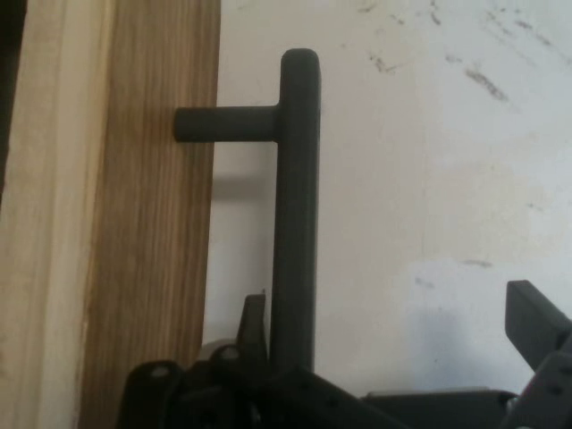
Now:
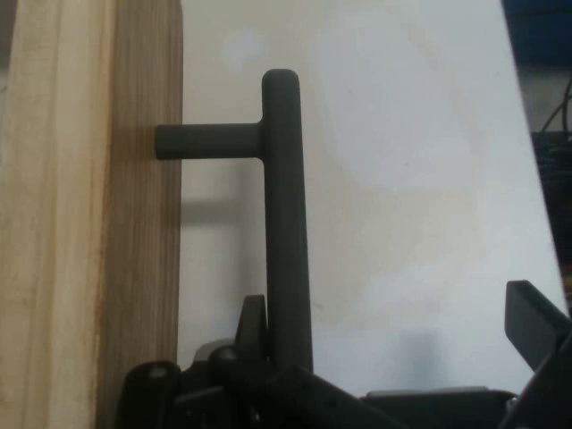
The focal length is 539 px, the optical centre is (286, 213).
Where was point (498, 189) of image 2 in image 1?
out of view
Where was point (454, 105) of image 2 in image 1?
out of view
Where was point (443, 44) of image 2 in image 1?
out of view
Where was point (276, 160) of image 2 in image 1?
moved
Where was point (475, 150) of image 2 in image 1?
out of view
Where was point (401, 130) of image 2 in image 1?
out of view
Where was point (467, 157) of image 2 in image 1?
out of view
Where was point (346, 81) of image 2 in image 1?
out of view
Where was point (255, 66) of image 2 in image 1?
out of view
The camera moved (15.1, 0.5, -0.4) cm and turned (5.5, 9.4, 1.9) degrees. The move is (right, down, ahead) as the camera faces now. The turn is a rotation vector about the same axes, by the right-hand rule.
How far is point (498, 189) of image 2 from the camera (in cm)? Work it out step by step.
Match in image 1: out of view, so can't triangulate
Depth ≈ 26.7 cm
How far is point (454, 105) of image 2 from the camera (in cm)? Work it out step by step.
Match in image 1: out of view, so can't triangulate
Depth ≈ 28.0 cm
